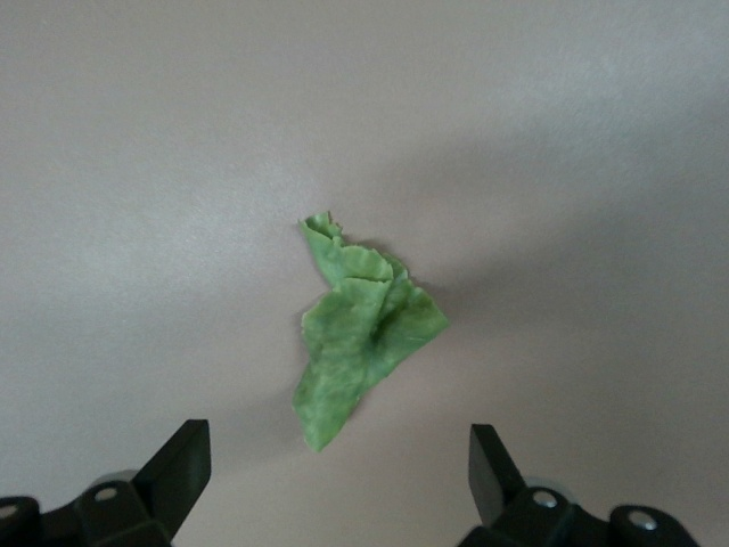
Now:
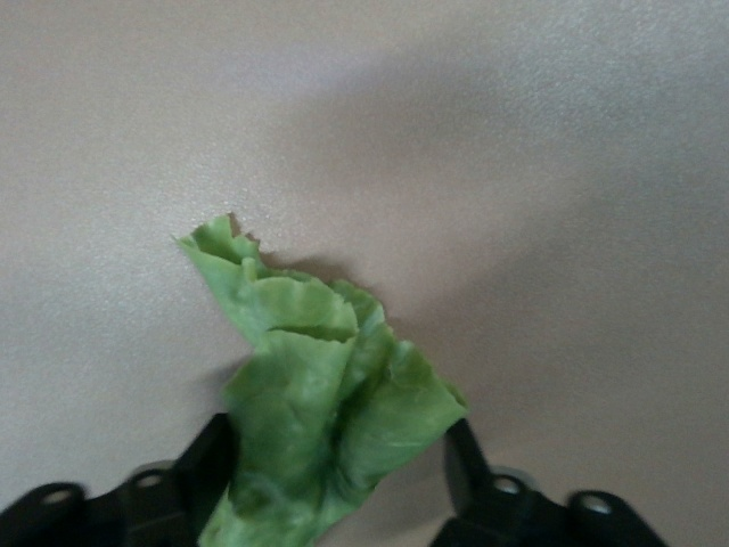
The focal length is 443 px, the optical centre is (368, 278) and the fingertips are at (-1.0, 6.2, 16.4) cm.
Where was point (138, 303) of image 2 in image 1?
[266, 258]
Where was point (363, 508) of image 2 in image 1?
[390, 375]
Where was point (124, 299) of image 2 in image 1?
[259, 254]
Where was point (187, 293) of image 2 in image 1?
[296, 254]
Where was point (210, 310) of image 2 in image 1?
[309, 264]
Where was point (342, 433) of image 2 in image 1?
[380, 335]
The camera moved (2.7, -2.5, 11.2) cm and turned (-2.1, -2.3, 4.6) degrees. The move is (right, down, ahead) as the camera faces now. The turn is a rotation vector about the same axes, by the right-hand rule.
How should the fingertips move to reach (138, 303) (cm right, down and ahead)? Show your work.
Match in image 1: (266, 258)
Lens distortion: small
Corrected for the turn = (266, 258) rotated by (2.1, 2.3, -4.6) degrees = (282, 249)
Shift in x = 282 - 138 = 144 px
Pixels from centre = 282 - 368 = -86 px
Depth = (focal length * move right - pixels from centre * move ahead) / shift = (443 * 2.7 - (-86) * 11.2) / 144 = (1196.1 - (-963.2)) / 144 = 2159.3 / 144 = 15.0 cm
Right of the camera = (x - centre x) * depth / focal length = (138 - 368) * 15.0 / 443 = -7.8 cm
Down from the camera = (y - centre y) * depth / focal length = (303 - 278) * 15.0 / 443 = 0.8 cm
From the fingertips = (right, down, depth) - fingertips = (-7.8, 0.8, 15.0) - (-1.0, 6.2, 16.4) = (-6.8, -5.4, -1.4) cm
Would the fingertips close on that exact spot? no
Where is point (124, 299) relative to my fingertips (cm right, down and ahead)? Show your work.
Match in image 1: (259, 254)
Lens distortion: small
Corrected for the turn = (259, 254) rotated by (2.1, 2.3, -4.6) degrees = (275, 246)
Shift in x = 275 - 124 = 151 px
Pixels from centre = 275 - 368 = -93 px
Depth = (focal length * move right - pixels from centre * move ahead) / shift = (443 * 2.7 - (-93) * 11.2) / 151 = (1196.1 - (-1041.6)) / 151 = 2237.7 / 151 = 14.8 cm
Right of the camera = (x - centre x) * depth / focal length = (124 - 368) * 14.8 / 443 = -8.2 cm
Down from the camera = (y - centre y) * depth / focal length = (299 - 278) * 14.8 / 443 = 0.7 cm
From the fingertips = (right, down, depth) - fingertips = (-8.2, 0.7, 14.8) - (-1.0, 6.2, 16.4) = (-7.2, -5.5, -1.6) cm
Would the fingertips close on that exact spot? no
